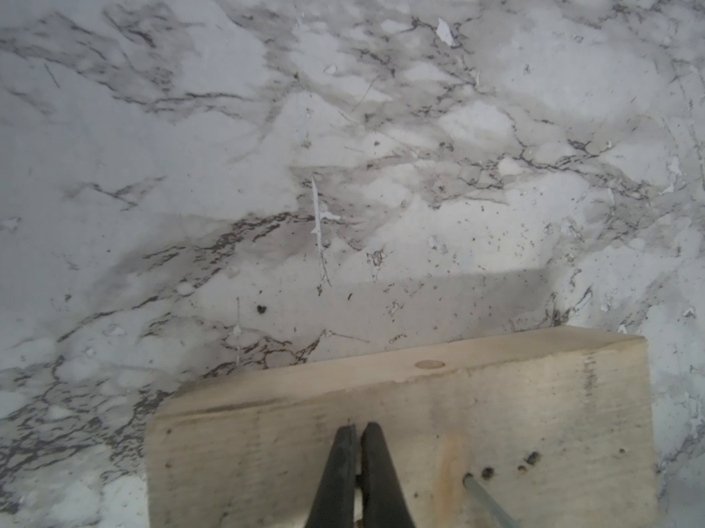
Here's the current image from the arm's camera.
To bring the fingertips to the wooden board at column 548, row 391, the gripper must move 67 mm to the right, 8 mm up and 10 mm forward.
